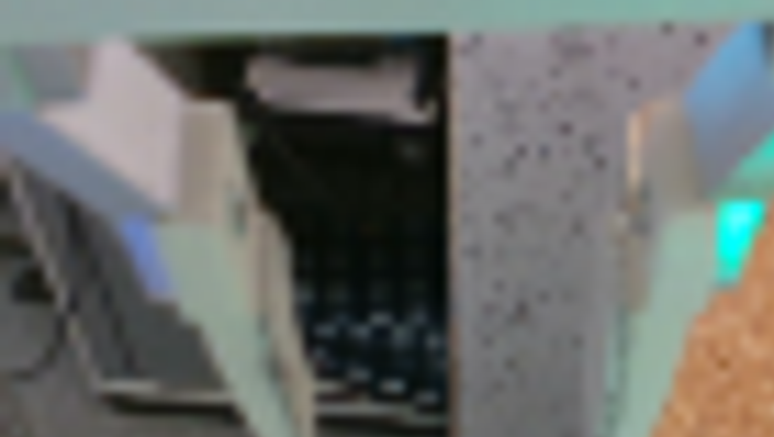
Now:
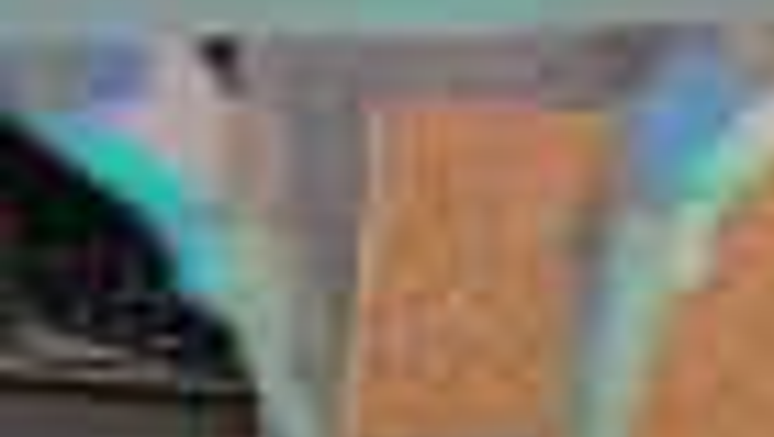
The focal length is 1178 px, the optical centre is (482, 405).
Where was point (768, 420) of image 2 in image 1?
out of view
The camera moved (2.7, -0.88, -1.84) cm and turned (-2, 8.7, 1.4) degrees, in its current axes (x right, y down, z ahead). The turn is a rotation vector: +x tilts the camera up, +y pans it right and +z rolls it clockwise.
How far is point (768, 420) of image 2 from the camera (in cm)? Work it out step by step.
Match in image 1: out of view, so can't triangulate
Depth ~ 36.0 cm
